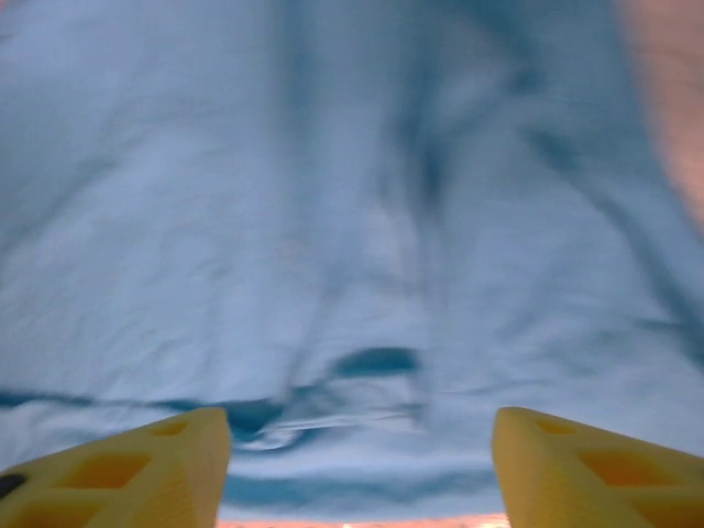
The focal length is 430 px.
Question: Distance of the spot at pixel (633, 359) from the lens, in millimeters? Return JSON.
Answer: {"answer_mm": 155}

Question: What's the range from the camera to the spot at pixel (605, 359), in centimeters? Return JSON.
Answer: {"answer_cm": 15.9}

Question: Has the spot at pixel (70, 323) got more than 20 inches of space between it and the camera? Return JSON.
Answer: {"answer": false}

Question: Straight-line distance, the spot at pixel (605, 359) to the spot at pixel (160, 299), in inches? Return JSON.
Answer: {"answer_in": 8.7}

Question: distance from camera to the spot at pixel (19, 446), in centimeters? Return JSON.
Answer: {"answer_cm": 39.7}

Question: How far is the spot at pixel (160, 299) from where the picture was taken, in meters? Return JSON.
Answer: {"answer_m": 0.245}

